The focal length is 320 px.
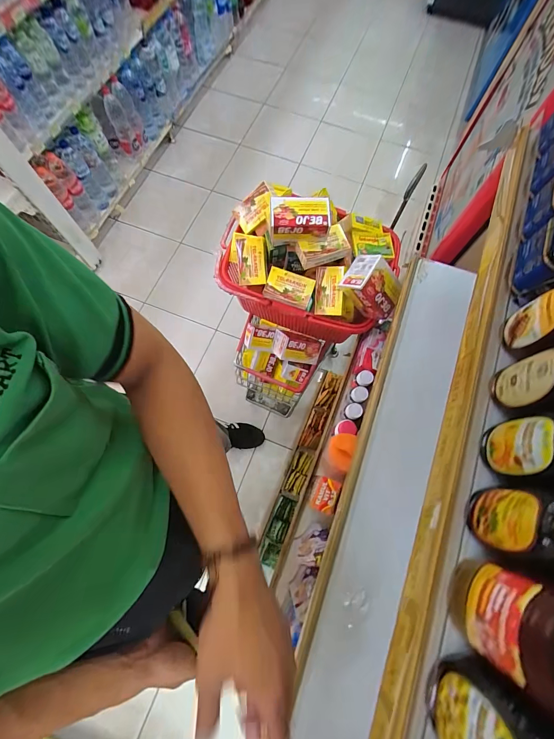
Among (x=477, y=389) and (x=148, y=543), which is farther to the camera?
(x=148, y=543)

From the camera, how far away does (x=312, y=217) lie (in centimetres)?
61.1

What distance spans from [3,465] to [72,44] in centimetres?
212.5

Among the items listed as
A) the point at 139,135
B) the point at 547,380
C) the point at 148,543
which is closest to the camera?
the point at 547,380

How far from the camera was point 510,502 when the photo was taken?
0.205 m

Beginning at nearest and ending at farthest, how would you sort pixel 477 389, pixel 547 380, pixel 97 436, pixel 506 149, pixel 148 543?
pixel 547 380 → pixel 477 389 → pixel 97 436 → pixel 148 543 → pixel 506 149

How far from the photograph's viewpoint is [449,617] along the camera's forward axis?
0.722 ft

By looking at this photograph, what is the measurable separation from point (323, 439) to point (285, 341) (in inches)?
10.81

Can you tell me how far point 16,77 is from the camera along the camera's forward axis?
1.260 m

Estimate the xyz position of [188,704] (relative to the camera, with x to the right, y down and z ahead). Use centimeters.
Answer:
(-32.0, 121.6, 114.4)

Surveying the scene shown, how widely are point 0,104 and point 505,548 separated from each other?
6.334 feet

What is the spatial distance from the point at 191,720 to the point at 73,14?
291.3 cm

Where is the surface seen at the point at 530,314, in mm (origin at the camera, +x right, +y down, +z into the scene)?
(206, -45, 256)

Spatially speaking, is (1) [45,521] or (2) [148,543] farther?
(2) [148,543]

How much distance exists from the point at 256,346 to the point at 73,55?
171.1 centimetres

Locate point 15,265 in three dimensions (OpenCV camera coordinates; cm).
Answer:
(-17.4, -6.9, 21.0)

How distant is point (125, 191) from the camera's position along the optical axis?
190.6 cm

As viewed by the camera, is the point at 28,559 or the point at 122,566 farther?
the point at 122,566

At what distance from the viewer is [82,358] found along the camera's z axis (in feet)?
0.865

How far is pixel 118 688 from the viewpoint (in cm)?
39.2

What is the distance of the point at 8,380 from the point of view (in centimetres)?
19.1

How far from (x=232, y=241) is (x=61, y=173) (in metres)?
1.338

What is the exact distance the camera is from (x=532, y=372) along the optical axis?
230 mm
